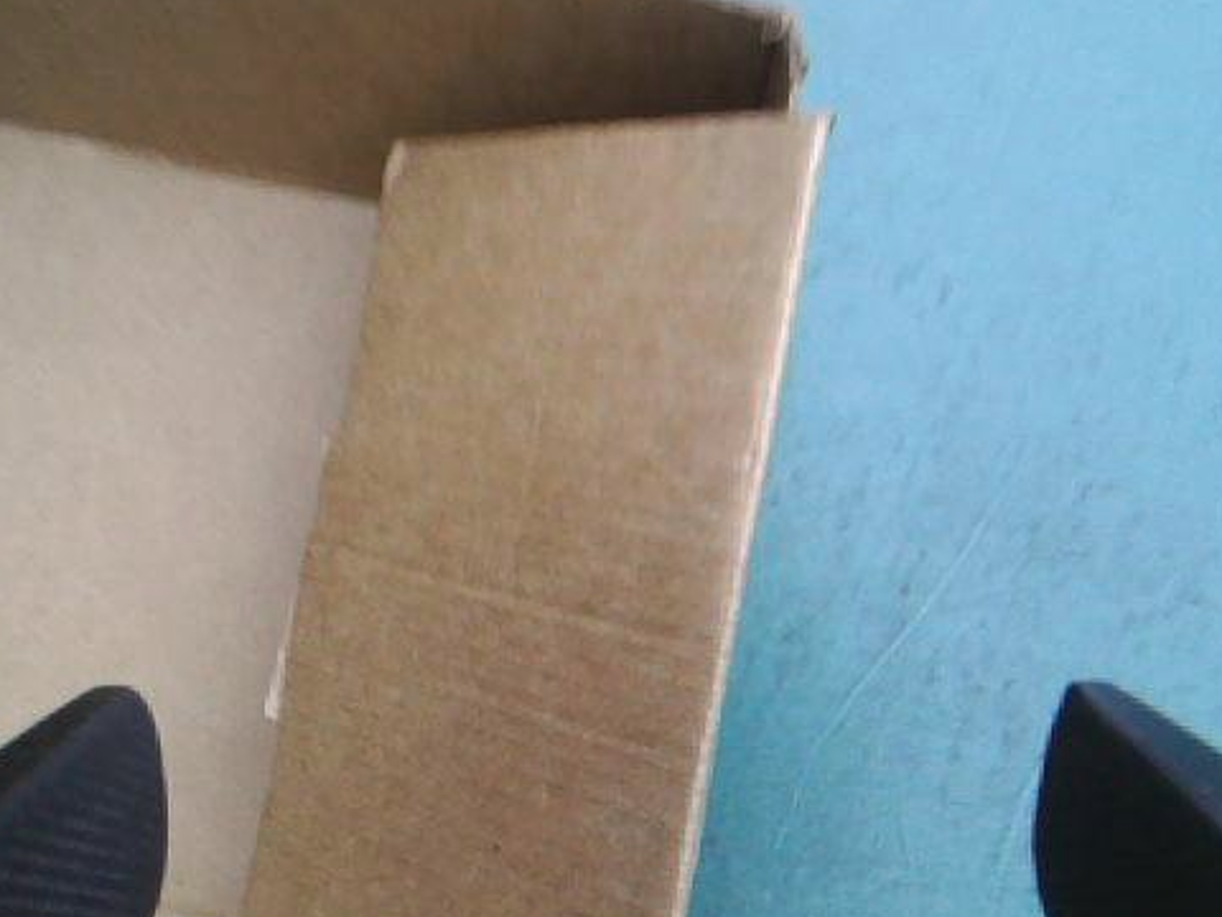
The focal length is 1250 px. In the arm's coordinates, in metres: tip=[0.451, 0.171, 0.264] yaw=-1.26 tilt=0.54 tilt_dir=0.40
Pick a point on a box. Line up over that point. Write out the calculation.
Box: pixel (184, 194)
Going straight down, the gripper lands at: (612, 731)
Error right in the image ≈ -0.111 m
Error up in the image ≈ 0.125 m
Image right, in the arm's axes = (cos(yaw), sin(yaw)) = (cos(-1.26), sin(-1.26)) = (0.306, -0.952)
Image up, in the arm's axes = (-sin(yaw), cos(yaw)) = (0.952, 0.306)
Move = error right × image right + error up × image up = -0.111 × (0.306, -0.952) + 0.125 × (0.952, 0.306) = (0.085, 0.144) m
New position = tip + move = (0.451, 0.171) + (0.085, 0.144) = (0.536, 0.315) m
Distance to move = √(0.085² + 0.144²) = 0.167 m
Lined up before the move (within 0.02 m)? 0.167 ≥ 0.02, so no
